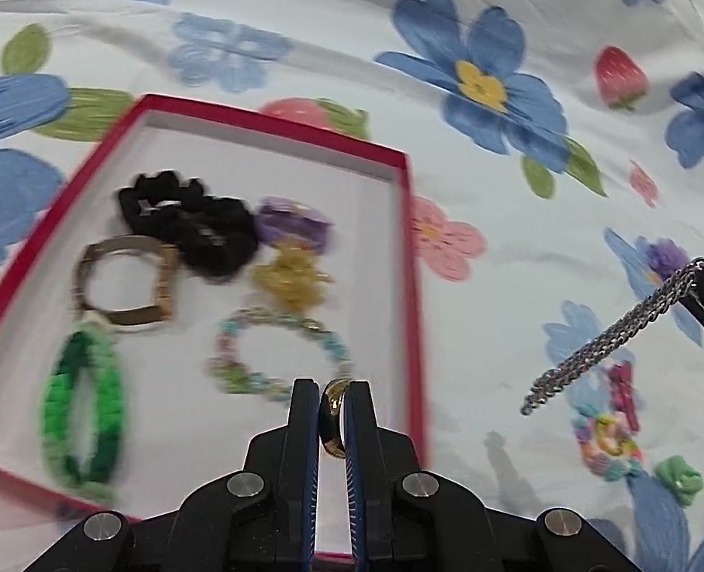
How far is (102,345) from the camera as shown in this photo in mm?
194

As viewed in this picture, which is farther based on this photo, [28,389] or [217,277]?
[217,277]

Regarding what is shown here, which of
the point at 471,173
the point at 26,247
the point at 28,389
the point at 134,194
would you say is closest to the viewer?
the point at 28,389

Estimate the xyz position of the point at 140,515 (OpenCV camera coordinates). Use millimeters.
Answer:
(-87, 96, 162)

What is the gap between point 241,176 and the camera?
1.037 feet

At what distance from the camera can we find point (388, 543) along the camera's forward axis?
68mm

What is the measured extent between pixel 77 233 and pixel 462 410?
0.796 ft

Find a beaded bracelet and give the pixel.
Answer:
[274, 357]

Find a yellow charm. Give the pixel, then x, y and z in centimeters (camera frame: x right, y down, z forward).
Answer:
(291, 278), at (-3.2, -0.4, 24.4)

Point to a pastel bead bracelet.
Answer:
[235, 376]

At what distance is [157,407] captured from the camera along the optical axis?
197 mm

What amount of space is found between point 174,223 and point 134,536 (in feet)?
0.686

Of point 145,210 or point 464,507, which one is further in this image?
point 145,210

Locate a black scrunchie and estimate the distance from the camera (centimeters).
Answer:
(189, 223), 25.2 centimeters

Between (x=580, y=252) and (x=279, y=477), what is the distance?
397mm

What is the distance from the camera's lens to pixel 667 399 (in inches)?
12.96

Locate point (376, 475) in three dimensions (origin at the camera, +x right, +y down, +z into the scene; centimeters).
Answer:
(0.5, 3.6, 8.3)

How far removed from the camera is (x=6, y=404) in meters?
0.166

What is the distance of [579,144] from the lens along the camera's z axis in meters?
0.537

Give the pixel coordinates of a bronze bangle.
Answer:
(127,281)

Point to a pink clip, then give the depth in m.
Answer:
[621, 384], 0.313 m

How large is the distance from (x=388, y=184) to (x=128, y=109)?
20.9 cm

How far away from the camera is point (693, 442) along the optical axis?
1.009 ft
